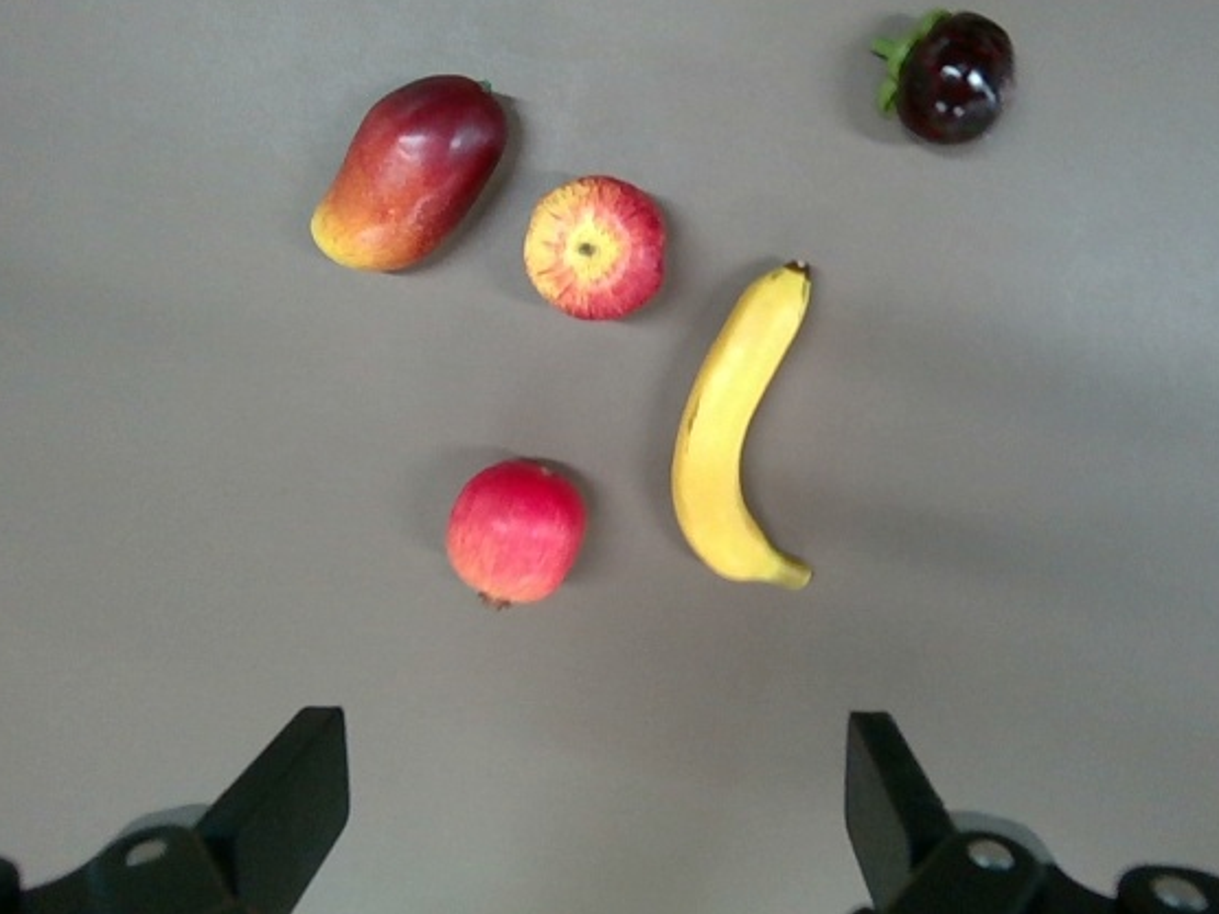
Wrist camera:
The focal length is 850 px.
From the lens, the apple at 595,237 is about 0.418 metres away.
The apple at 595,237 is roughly 0.070 metres across.
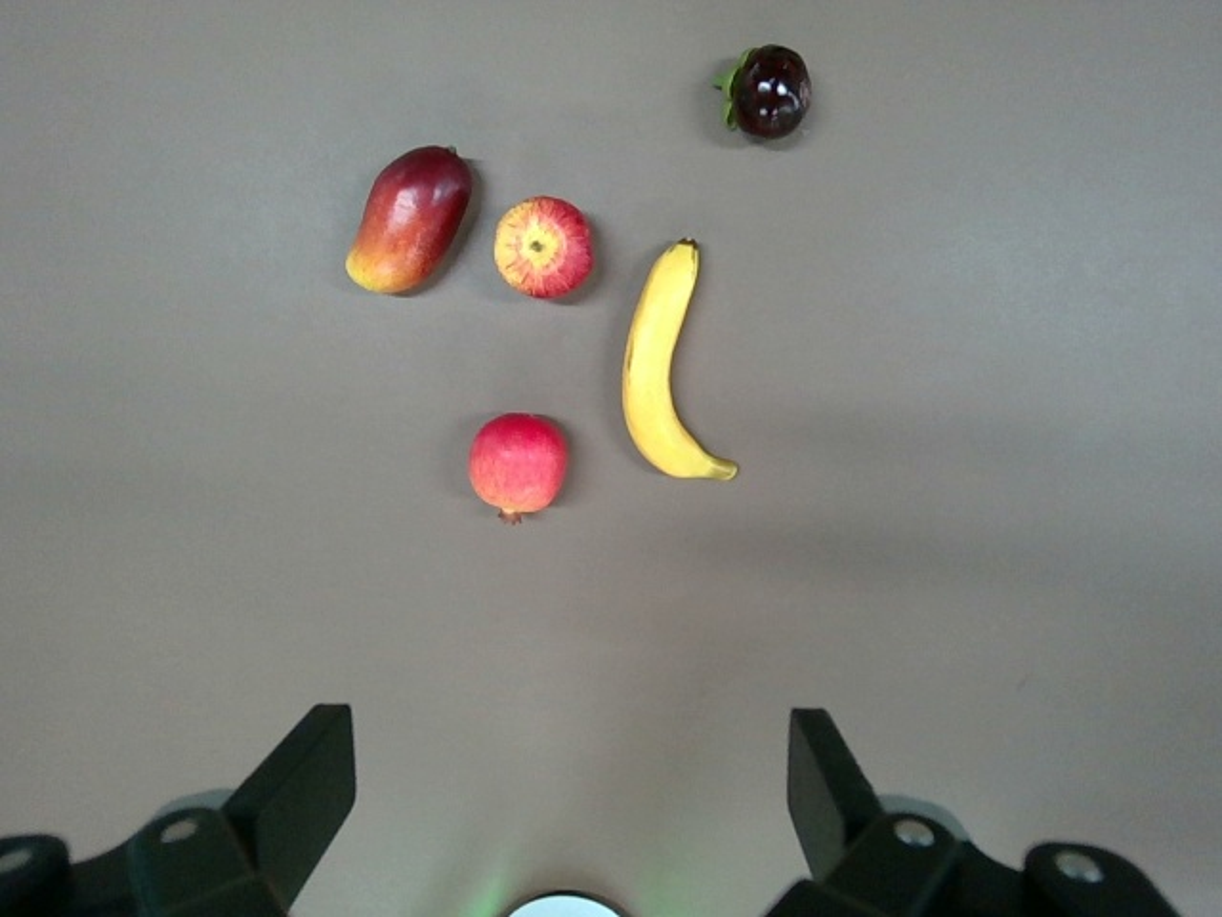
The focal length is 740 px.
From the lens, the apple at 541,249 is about 0.530 metres away.
